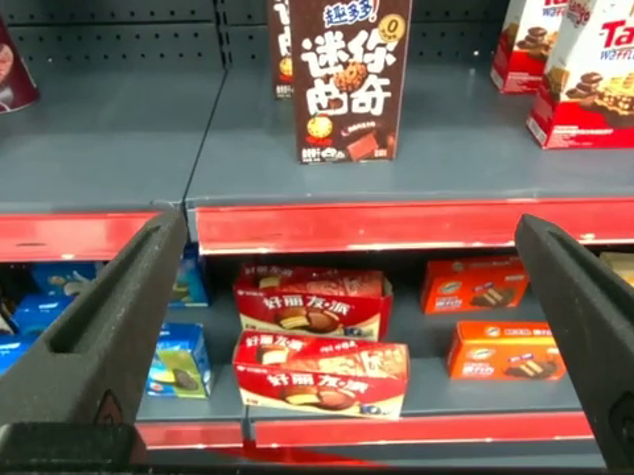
Quick one: depth of the brown biscuit box at x=349, y=79? -> 34.7 cm
What is the distance between the camera and point x=234, y=312? -> 77.3 cm
Is point x=334, y=50 set back farther from the camera than point x=466, y=430? -> no
Distance of point x=148, y=153 relative to the brown biscuit box at x=349, y=79? -> 20.5 cm
Point x=503, y=174 or point x=517, y=337, which one's closer? -> point x=503, y=174
From where this photo was taken, how far away is point x=337, y=301? -> 67.1 cm
How far does the camera sit from point x=148, y=153? -> 41.5 cm
